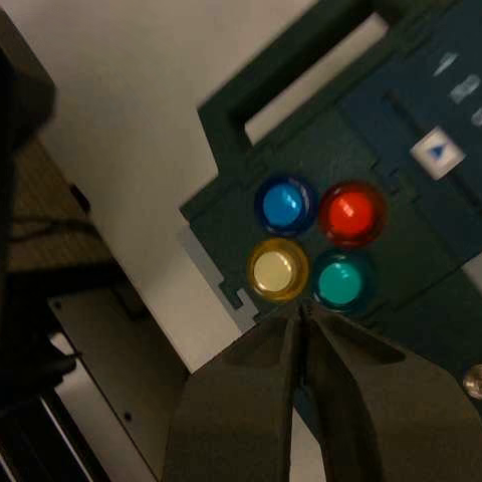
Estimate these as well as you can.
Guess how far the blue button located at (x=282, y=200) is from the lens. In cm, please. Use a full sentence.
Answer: In this image, the depth of the blue button located at (x=282, y=200) is roughly 21.3cm.
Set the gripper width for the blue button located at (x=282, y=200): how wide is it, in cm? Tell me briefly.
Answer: Edge to edge, the blue button located at (x=282, y=200) spans 2.0cm.
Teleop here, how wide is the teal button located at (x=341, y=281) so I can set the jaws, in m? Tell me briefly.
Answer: In reality, the teal button located at (x=341, y=281) is 0.021m wide.
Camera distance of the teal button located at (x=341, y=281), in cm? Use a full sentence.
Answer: The z-distance from the camera to the teal button located at (x=341, y=281) is 20.3cm.
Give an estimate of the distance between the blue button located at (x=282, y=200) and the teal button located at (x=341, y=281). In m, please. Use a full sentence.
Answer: The teal button located at (x=341, y=281) lies at a distance from the blue button located at (x=282, y=200) of about 0.050m.
